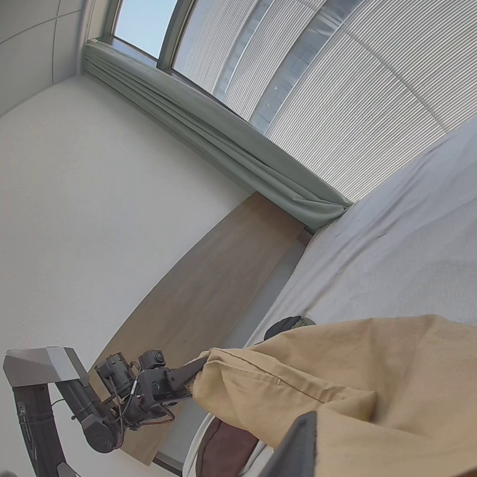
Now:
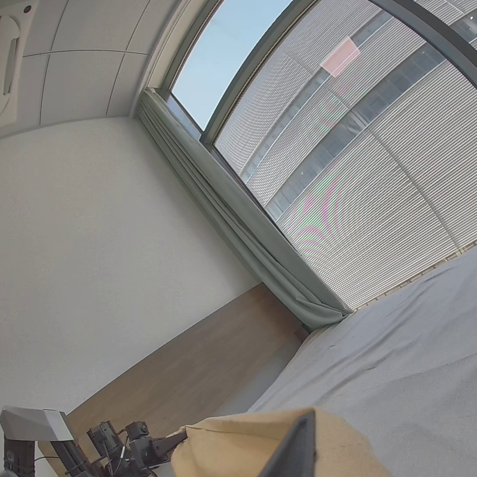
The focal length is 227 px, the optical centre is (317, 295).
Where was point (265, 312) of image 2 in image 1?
[264, 221]
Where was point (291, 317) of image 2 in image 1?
[291, 221]
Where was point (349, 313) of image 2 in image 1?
[350, 205]
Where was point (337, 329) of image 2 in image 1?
[341, 221]
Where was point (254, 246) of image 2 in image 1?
[239, 155]
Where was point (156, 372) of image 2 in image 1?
[167, 299]
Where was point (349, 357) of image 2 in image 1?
[358, 235]
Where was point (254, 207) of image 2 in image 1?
[234, 117]
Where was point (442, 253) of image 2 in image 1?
[441, 129]
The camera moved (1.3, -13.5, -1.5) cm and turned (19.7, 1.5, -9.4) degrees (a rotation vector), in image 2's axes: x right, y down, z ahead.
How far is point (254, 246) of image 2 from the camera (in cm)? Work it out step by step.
Same point in image 1: (239, 155)
Lens distortion: too large to triangulate
Estimated depth: about 134.2 cm
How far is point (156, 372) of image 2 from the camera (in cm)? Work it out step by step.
Same point in image 1: (167, 299)
Lens distortion: too large to triangulate
Estimated depth: about 83.9 cm
